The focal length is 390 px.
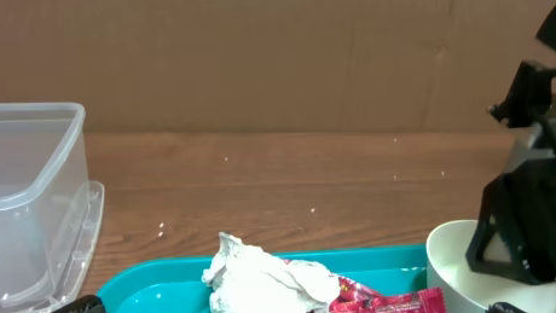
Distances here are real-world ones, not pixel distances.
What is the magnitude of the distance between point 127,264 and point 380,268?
226 millimetres

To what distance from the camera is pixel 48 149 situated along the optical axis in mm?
410

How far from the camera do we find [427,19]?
57.5 cm

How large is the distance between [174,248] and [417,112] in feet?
1.486

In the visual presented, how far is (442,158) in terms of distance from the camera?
1.864ft

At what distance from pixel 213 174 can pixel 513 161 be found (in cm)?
38.7

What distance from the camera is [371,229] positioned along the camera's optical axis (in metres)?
0.409

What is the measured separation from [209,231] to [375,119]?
1.179 ft

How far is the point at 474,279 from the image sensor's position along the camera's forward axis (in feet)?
0.978

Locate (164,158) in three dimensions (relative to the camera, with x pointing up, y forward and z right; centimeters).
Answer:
(-0.4, 52.9, -14.9)

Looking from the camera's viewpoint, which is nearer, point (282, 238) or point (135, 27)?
point (282, 238)

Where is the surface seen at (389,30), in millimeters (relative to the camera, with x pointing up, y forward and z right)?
(183, 576, 164)

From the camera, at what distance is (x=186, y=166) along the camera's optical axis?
1.687ft

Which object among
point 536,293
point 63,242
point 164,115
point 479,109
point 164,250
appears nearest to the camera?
point 536,293

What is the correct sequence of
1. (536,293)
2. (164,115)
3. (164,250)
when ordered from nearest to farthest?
(536,293) < (164,250) < (164,115)

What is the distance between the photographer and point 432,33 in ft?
1.920

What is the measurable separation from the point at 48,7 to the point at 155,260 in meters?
0.388

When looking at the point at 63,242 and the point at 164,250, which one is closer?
the point at 63,242

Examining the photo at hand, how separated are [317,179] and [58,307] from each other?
306 mm

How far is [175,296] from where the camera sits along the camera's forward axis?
312mm

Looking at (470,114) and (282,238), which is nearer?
(282,238)

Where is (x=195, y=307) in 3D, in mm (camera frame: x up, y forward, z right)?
(-118, 303, -65)

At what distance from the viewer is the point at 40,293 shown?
0.973 ft
